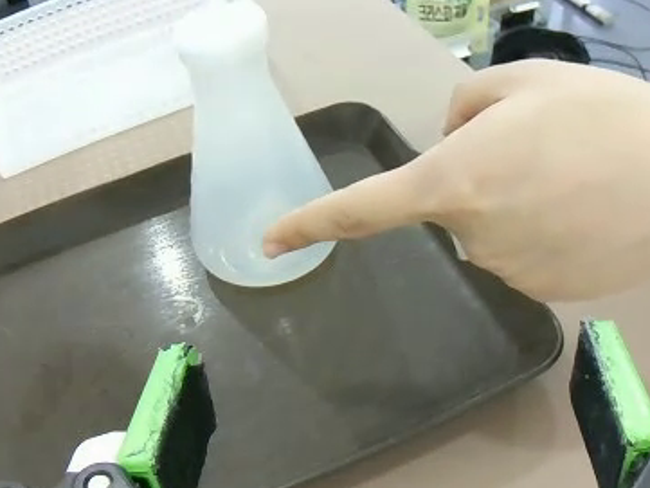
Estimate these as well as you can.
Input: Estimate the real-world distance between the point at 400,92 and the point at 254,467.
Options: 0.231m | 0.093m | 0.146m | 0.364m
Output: 0.364m
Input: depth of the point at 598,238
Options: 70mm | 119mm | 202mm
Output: 202mm
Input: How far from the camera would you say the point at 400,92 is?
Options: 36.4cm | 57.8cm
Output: 57.8cm
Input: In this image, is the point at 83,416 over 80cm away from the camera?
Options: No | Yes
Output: No
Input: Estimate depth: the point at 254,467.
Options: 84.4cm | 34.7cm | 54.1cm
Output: 34.7cm
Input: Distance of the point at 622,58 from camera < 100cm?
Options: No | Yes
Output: No
